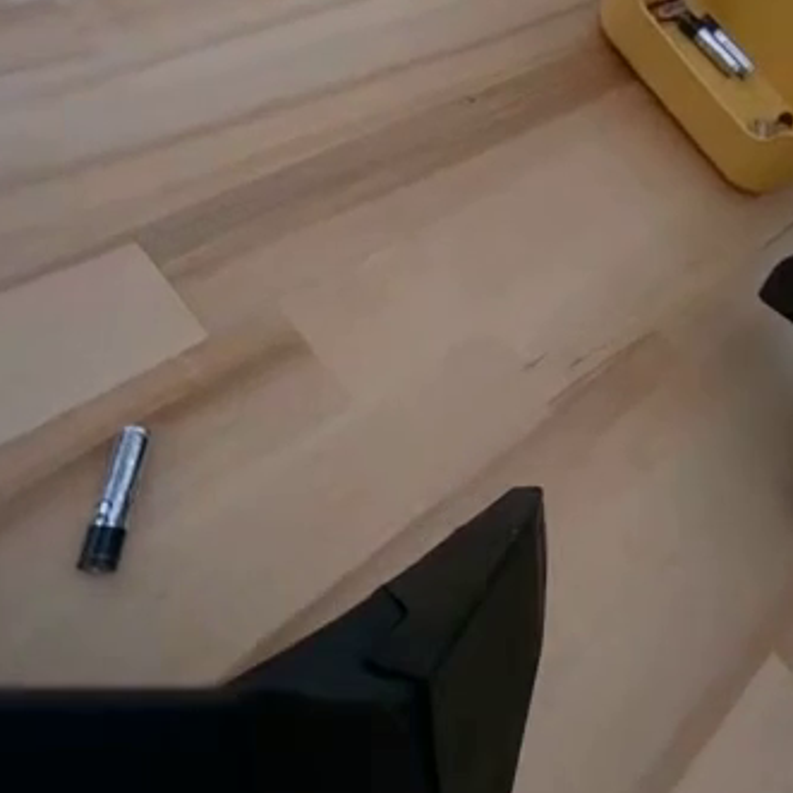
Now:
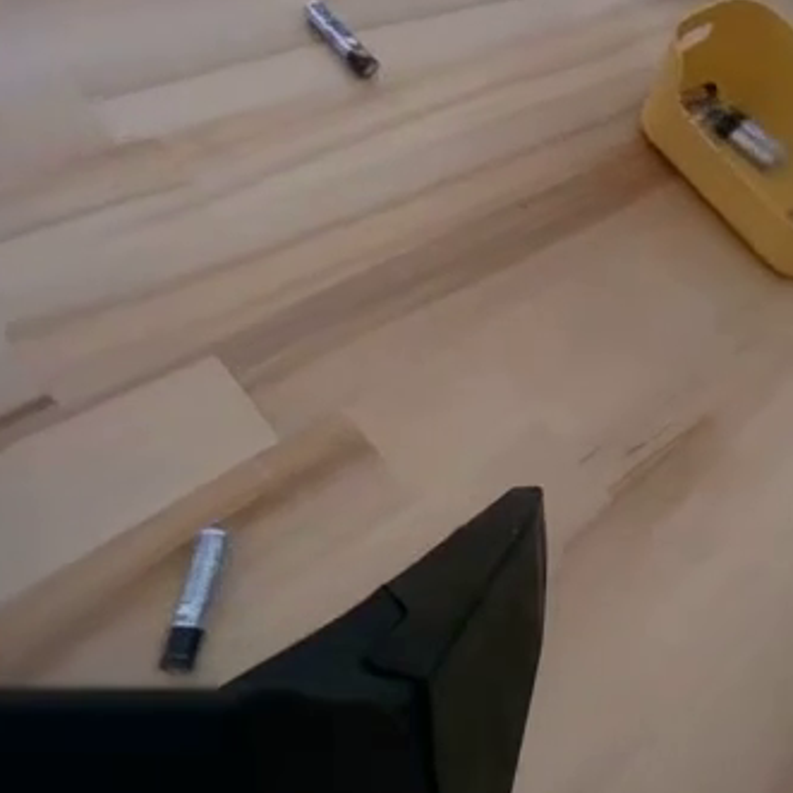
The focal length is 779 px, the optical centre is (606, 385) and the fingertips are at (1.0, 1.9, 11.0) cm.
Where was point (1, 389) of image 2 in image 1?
out of view
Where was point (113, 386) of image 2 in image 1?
[20, 272]
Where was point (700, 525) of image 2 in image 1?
[644, 440]
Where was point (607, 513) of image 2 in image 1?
[547, 425]
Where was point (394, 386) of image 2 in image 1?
[333, 285]
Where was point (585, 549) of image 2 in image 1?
[525, 458]
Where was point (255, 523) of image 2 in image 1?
[182, 421]
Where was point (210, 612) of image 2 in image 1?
[132, 511]
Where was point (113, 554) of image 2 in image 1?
[23, 450]
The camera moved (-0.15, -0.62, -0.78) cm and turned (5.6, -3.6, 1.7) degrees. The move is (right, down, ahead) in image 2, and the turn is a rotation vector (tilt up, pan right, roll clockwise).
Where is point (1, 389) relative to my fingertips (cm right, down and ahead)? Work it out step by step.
In image 1: out of view, so can't triangulate
Depth: about 24.8 cm
Right of the camera: about -19.5 cm
Down from the camera: about 0.1 cm
From the fingertips = (right, down, depth) - fingertips = (-19.5, 0.1, 24.8) - (1.0, 1.9, 11.0) = (-20.5, -1.8, 13.8) cm
If I closed now, would that point be between the fingertips? no
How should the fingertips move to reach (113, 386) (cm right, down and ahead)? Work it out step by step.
In image 1: (20, 272)
Lens distortion: small, but the point shifts too little to triangulate reliably
Depth: about 26.3 cm
Right of the camera: about -16.8 cm
Down from the camera: about 0.0 cm
From the fingertips = (right, down, depth) - fingertips = (-16.8, 0.0, 26.3) - (1.0, 1.9, 11.0) = (-17.8, -1.9, 15.3) cm
If I closed now, would that point be between the fingertips? no
